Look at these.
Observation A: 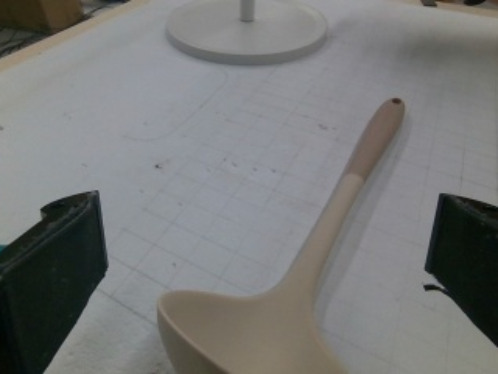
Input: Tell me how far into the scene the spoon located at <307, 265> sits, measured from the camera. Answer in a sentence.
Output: It's about 196 millimeters away.
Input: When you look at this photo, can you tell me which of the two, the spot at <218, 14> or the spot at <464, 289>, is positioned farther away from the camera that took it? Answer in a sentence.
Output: The spot at <218, 14> is more distant.
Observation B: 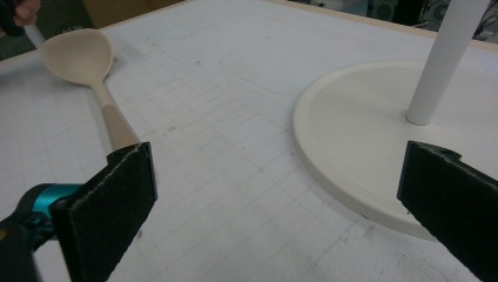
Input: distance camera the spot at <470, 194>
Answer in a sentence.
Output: I'd estimate 67 millimeters.
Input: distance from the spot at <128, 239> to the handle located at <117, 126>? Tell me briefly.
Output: roughly 212 millimeters
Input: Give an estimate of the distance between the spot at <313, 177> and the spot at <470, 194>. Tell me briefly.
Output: Estimated: 131 millimeters.
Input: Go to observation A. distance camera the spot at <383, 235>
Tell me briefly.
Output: Approximately 217 millimeters.
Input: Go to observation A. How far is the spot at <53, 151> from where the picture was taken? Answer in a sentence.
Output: The spot at <53, 151> sits about 262 millimeters away.
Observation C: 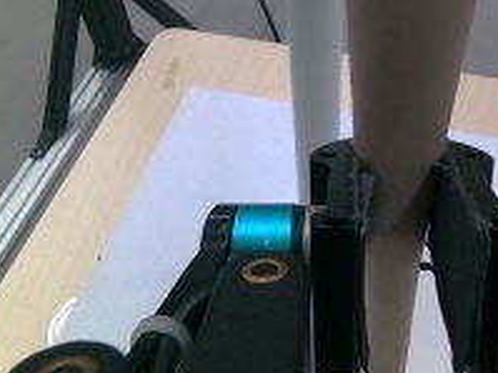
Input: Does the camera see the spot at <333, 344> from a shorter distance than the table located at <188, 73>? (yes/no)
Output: Yes
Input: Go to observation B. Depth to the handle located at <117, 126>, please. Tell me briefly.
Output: 256 millimeters or so.
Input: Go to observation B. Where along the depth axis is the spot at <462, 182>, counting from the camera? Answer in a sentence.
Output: It's roughly 69 millimeters from the lens.
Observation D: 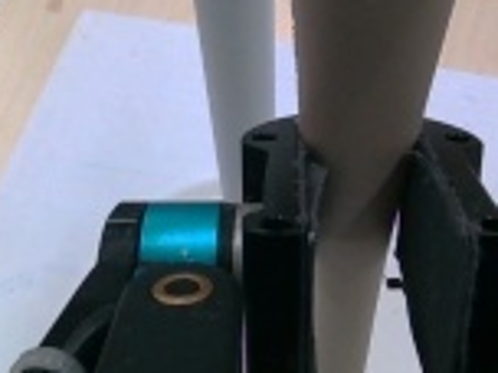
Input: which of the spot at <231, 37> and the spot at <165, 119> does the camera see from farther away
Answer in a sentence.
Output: The more distant is the spot at <165, 119>.
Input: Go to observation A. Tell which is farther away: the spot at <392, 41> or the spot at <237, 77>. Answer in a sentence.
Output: The spot at <392, 41>, it's more distant.
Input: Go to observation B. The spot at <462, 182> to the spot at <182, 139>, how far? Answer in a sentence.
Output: I get 216 millimeters.
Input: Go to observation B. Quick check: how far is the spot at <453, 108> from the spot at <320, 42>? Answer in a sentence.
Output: They're about 198 millimeters apart.
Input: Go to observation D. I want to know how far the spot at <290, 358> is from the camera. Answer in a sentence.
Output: It's about 82 millimeters away.
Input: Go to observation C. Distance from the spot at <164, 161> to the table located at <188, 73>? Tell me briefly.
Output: 133 millimeters
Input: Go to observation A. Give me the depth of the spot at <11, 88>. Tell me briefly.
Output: 336 millimeters, roughly.
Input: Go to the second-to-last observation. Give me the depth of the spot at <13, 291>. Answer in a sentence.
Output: The camera is 461 millimeters from the spot at <13, 291>.
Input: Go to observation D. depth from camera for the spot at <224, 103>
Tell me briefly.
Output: 181 millimeters or so.
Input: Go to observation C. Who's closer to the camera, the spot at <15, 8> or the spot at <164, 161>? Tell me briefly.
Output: The spot at <164, 161>, I think.
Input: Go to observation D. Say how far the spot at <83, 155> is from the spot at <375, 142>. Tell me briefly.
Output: Around 378 millimeters.
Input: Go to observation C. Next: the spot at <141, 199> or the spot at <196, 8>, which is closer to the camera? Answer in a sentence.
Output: The spot at <141, 199> is closer.
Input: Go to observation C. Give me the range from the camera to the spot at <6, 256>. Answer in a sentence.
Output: That's 1196 millimeters.
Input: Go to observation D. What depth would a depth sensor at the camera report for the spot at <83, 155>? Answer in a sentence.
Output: That's 450 millimeters.
